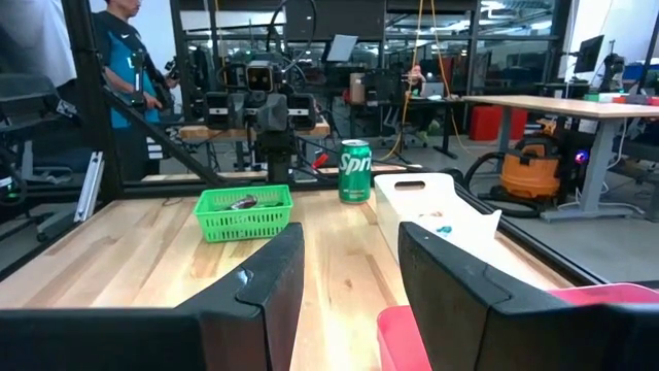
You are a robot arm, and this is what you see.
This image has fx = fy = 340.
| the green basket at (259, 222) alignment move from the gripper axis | left 11.6 centimeters, down 18.7 centimeters |
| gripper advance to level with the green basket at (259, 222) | 37.5 centimeters |
